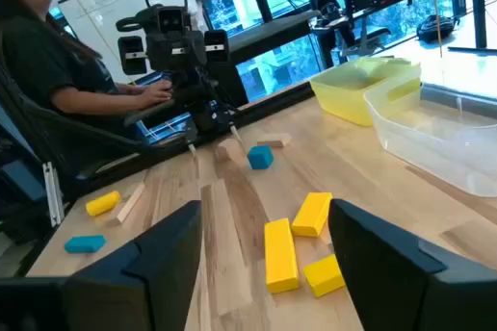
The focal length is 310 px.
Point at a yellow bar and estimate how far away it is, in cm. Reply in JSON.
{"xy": [282, 267], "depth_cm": 29.8}
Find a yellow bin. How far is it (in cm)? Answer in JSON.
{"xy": [344, 77], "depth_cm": 68.4}
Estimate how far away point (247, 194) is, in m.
0.472
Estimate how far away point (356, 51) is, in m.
3.054
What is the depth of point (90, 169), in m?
0.801
